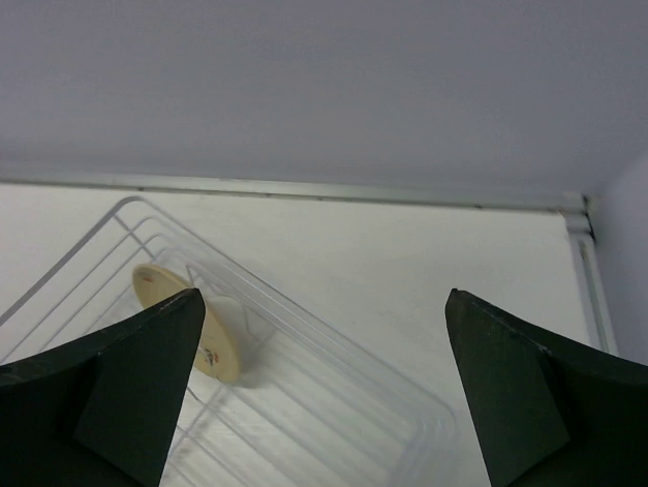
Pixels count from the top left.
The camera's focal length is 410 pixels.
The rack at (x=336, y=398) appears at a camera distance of 44.3 centimeters.
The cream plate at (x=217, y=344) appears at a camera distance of 40.5 centimeters.
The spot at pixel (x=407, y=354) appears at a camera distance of 46.3 centimeters.
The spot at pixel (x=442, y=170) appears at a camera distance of 53.0 centimeters.
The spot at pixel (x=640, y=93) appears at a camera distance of 38.6 centimeters.
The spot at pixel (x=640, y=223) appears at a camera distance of 49.1 centimeters.
